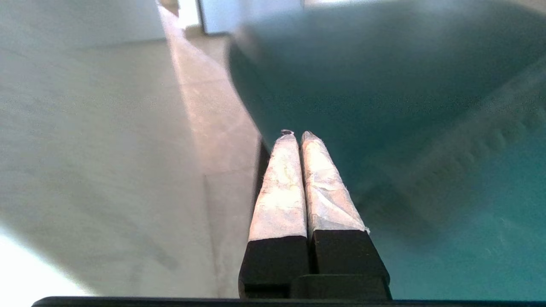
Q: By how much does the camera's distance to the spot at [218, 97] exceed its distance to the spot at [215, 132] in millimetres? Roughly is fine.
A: 192
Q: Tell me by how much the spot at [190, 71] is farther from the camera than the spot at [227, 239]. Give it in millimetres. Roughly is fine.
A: 692
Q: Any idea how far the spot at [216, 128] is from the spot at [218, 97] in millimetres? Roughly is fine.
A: 248
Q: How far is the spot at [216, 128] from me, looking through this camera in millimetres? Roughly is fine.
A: 1174
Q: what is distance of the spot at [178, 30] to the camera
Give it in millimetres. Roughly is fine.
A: 1843
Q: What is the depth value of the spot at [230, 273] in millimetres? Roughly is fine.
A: 746
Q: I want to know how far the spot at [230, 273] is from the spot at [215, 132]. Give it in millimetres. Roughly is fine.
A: 599
